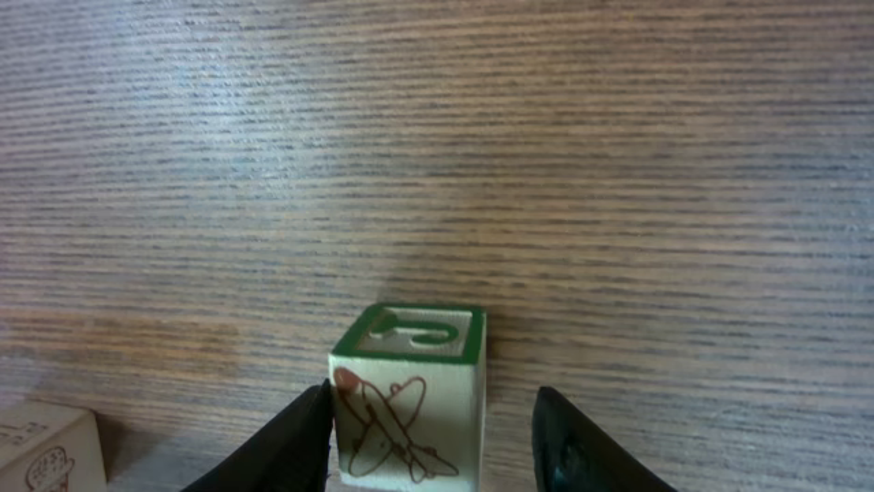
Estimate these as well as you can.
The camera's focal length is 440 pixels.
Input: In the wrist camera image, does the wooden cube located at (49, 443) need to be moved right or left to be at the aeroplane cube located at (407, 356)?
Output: right
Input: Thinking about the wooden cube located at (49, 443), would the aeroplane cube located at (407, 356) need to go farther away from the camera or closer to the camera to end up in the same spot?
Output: farther
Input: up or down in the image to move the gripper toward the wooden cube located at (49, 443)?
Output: down
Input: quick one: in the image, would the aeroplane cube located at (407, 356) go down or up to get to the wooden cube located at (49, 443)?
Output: down
